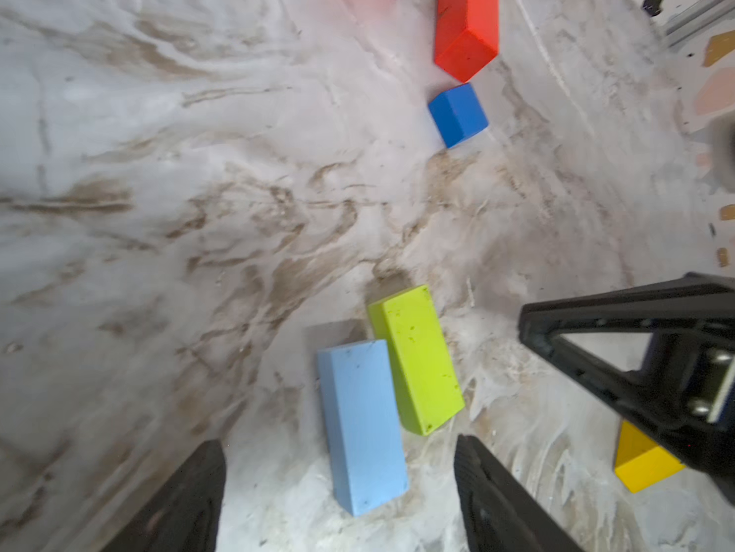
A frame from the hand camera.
A curtain drawn across the picture starting from the right side would cover which first, the lime-green brick at (403, 317) or the yellow cube at (644, 463)?

the yellow cube

Would a block dropped immediately to the image-right of the yellow cube at (644, 463) crowd the space between the yellow cube at (644, 463) and the blue cube at (455, 108)?

no

If the true camera distance of the lime-green brick at (403, 317) were mistakenly recorded as the distance of the yellow cube at (644, 463), would the recorded value for the yellow cube at (644, 463) be too high or too low?

too low

If the lime-green brick at (403, 317) were perfectly sharp in this shot, would any blur on the yellow cube at (644, 463) come from it being behind the focus or in front of the focus?

behind the focus

Viewing this photo on a small screen that starts at the top and scrolls down, which of the blue cube at (455, 108) or the lime-green brick at (403, 317) comes into view first?

the blue cube

